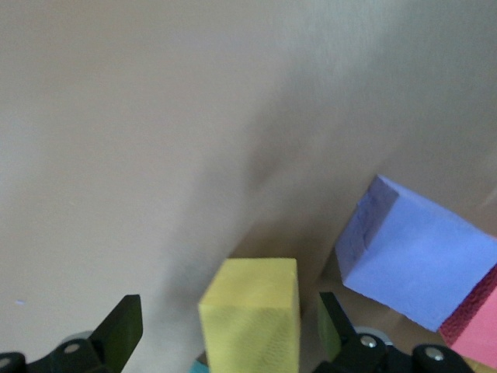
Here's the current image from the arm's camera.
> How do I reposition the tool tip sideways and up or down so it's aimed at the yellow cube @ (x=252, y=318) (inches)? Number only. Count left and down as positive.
(-0.5, 0.9)
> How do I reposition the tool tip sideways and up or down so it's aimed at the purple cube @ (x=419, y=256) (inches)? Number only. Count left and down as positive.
(-4.0, -0.9)
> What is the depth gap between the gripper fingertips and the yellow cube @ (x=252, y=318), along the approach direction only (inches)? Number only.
0.7
